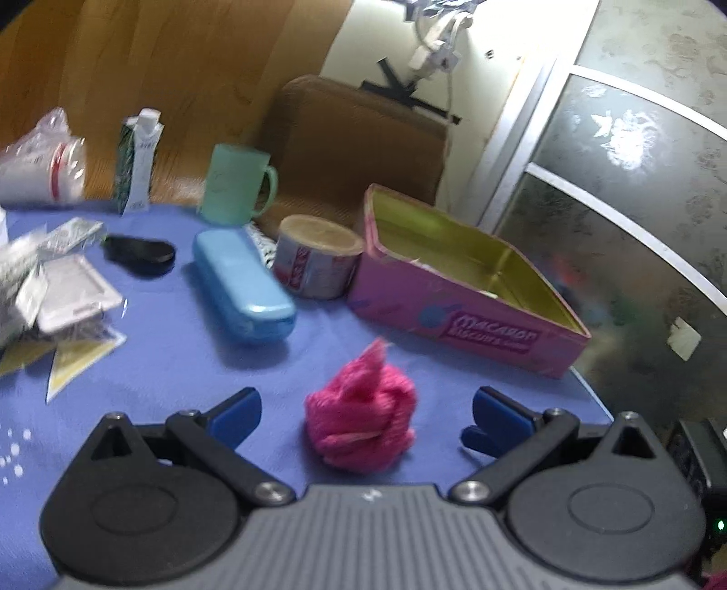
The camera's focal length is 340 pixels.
Distance between pixel column 585, row 551 and pixel column 260, row 176 please
Measure in centimetres.
45.6 centimeters

depth of pixel column 218, row 331
Measure in centimetres.
23.2 centimeters

Say the depth of pixel column 641, row 277. Measure in centimetres.
44.8 centimeters

what depth is pixel column 585, row 551 at
Measure in centimetres.
3.5 centimeters

What is the true 3D distance from pixel column 183, row 384 to pixel column 641, row 277 (centimetres)?
65.5 centimeters

Which is at less depth: pixel column 260, row 176 or pixel column 183, row 384?
pixel column 183, row 384

